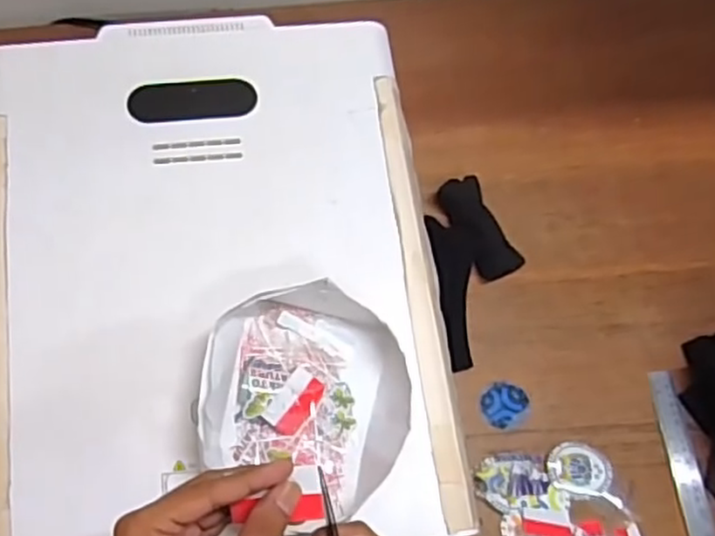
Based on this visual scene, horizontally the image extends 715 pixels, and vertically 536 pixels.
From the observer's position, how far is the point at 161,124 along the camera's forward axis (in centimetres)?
66.1

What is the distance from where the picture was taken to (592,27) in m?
1.050

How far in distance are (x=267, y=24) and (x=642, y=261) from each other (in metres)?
0.519

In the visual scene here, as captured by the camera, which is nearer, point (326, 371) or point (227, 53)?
point (326, 371)

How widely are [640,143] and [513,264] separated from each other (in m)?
0.246

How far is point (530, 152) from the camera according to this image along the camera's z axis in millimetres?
941

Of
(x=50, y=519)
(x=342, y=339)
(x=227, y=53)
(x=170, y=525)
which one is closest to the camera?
(x=170, y=525)

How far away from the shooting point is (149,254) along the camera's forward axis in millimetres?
616

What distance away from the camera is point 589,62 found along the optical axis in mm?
1028

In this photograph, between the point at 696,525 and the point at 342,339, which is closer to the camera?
the point at 342,339

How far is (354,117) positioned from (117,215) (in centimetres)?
24.5

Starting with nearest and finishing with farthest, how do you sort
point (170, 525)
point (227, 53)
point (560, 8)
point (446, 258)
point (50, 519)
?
point (170, 525)
point (50, 519)
point (227, 53)
point (446, 258)
point (560, 8)

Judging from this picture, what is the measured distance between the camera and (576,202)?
3.024 feet

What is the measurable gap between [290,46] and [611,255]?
46.6 centimetres

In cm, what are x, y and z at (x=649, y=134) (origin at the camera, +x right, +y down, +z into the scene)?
(34.8, -15.7, 96.0)

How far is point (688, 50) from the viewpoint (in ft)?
3.480

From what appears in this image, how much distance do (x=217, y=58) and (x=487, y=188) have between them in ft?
1.219

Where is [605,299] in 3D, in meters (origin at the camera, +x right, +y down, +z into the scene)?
(0.276, 0.042, 0.861)

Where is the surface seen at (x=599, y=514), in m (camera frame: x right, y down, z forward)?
(0.246, 0.260, 0.755)

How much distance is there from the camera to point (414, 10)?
1.012 meters

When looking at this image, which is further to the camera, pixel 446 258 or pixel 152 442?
pixel 446 258

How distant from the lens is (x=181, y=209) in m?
0.637

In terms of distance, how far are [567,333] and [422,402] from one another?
30.6 cm
